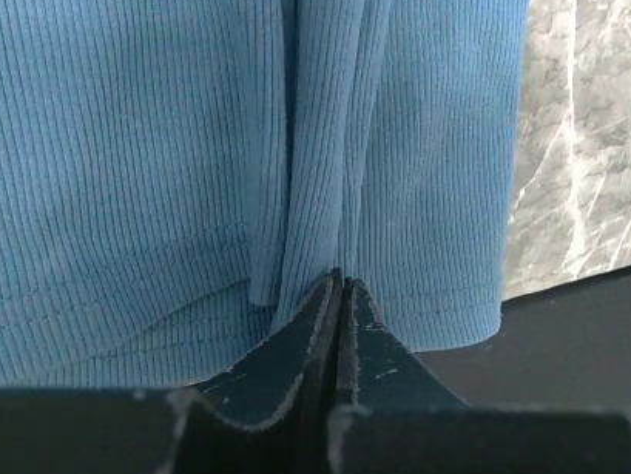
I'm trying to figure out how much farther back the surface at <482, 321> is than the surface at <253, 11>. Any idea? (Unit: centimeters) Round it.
approx. 5 cm
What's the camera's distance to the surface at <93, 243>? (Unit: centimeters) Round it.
approx. 14 cm
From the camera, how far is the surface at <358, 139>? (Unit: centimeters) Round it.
approx. 15 cm
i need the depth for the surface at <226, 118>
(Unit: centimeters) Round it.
approx. 14 cm
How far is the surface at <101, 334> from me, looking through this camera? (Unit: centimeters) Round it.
approx. 14 cm
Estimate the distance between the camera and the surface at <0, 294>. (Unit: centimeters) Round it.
approx. 13 cm
